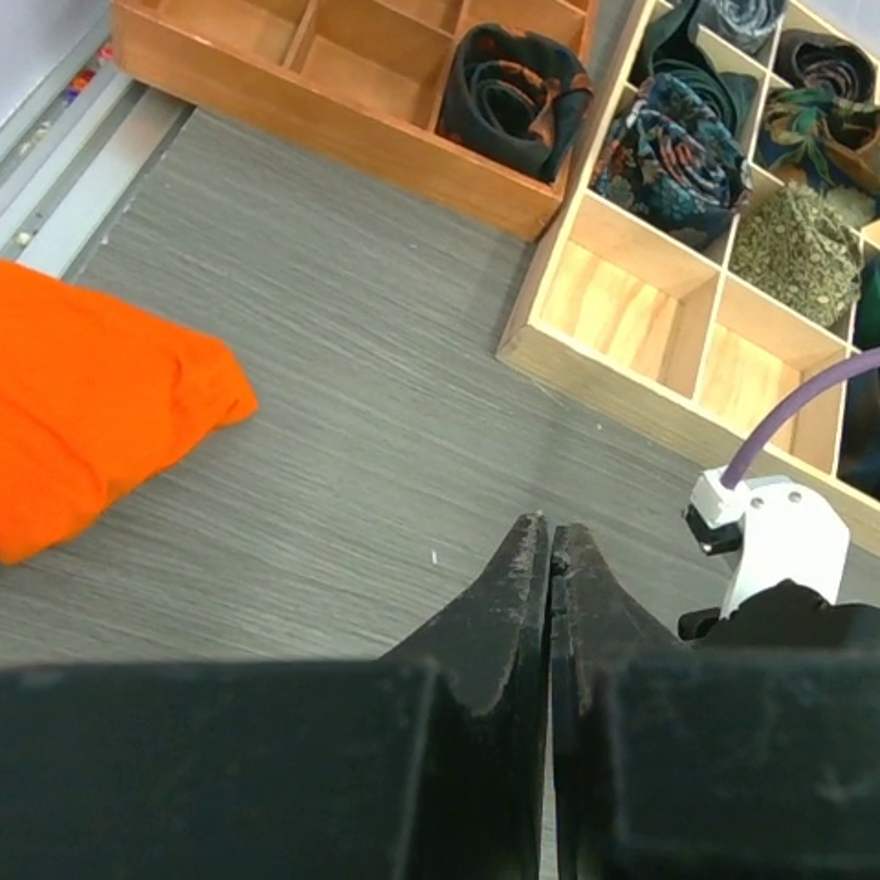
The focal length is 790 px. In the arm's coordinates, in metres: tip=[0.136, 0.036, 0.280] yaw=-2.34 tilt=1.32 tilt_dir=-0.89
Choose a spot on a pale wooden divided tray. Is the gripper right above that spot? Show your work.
Pale wooden divided tray: pixel (644, 329)
Going straight down, the gripper lands at: (305, 694)
Error right in the picture ≈ 0.188 m
Error up in the picture ≈ 0.244 m
Picture right, in the arm's axes = (cos(yaw), sin(yaw)) = (cos(-2.34), sin(-2.34)) = (-0.696, -0.718)
Picture up, in the arm's axes = (-sin(yaw), cos(yaw)) = (0.718, -0.696)
Move = error right × picture right + error up × picture up = 0.188 × (-0.696, -0.718) + 0.244 × (0.718, -0.696) = (0.044, -0.305) m
Goal = tip + move = (0.136, 0.036) + (0.044, -0.305) = (0.180, -0.269) m
Length of the move = √(0.044² + (-0.305)²) = 0.308 m
Lined up (within 0.02 m)? 0.308 ≥ 0.02, so no
